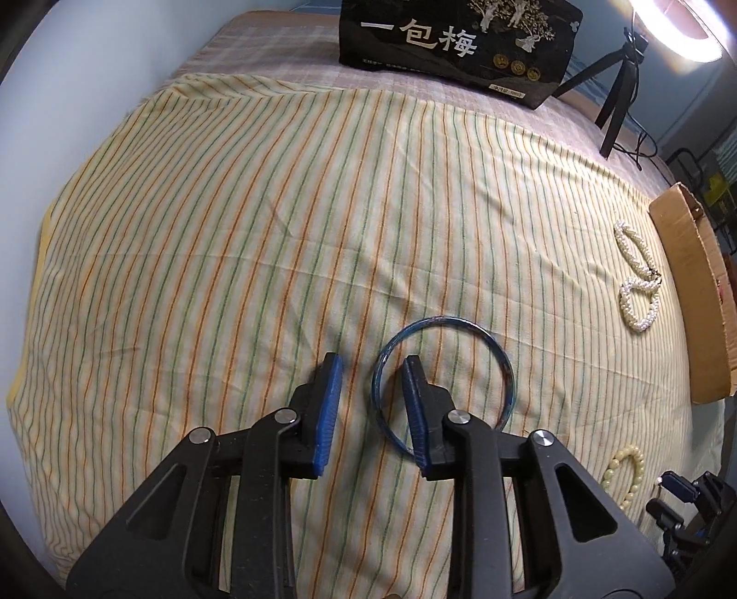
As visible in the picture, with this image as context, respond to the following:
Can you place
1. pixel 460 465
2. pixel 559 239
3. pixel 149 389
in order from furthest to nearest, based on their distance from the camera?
pixel 559 239 > pixel 149 389 > pixel 460 465

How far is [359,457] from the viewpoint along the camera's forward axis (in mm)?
106

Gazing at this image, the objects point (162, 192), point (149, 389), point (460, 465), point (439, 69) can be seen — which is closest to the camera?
point (460, 465)

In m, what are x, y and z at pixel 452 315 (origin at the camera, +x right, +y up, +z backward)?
(0.040, -0.012, -0.132)

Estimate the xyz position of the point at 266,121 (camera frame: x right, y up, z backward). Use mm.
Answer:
(-70, 116, -160)

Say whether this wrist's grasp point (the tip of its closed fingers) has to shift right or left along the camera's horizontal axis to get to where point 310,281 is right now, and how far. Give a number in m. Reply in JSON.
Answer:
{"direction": "left", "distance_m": 0.026}

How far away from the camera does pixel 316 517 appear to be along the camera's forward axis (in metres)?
0.09

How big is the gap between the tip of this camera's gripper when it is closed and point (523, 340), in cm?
8.2

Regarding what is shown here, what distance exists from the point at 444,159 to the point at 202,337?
17.4cm

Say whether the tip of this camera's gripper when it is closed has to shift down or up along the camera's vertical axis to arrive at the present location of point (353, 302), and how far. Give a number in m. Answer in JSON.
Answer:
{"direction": "up", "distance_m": 0.030}

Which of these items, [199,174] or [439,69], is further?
[439,69]

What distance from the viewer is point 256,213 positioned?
0.446 ft

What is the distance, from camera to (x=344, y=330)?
123 millimetres

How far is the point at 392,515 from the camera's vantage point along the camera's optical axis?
9.7 centimetres

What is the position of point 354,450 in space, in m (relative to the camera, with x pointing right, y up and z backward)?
(-0.006, -0.067, -0.106)

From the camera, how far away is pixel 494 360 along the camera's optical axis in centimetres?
12.8

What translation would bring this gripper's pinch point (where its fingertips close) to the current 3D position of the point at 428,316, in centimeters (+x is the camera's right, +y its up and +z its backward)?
(2.8, 2.3, 0.0)

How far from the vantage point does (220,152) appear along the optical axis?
147 millimetres

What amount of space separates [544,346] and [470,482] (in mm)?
111

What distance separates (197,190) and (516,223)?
195 millimetres

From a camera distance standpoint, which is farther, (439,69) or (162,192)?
(439,69)

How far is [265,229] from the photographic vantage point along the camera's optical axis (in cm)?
13.3

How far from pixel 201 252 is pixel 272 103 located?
5.01 inches

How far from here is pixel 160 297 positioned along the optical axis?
0.374 ft

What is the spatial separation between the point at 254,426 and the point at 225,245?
0.299 ft

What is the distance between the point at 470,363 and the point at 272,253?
0.354ft

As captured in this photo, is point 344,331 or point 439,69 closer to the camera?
point 344,331
